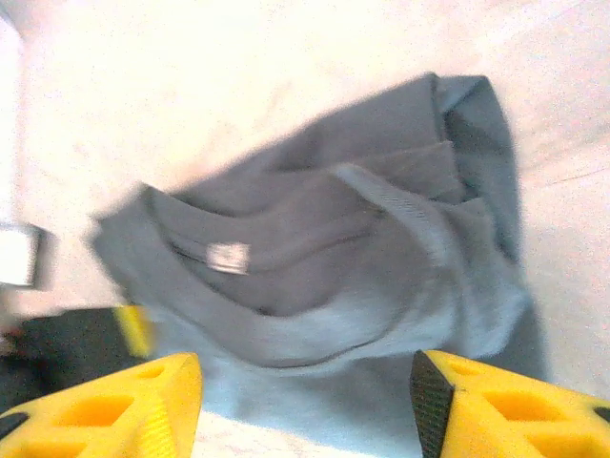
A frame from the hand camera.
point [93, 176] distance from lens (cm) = 37.2
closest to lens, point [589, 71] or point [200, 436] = point [589, 71]
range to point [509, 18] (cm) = 18.3
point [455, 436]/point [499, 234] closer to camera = point [455, 436]
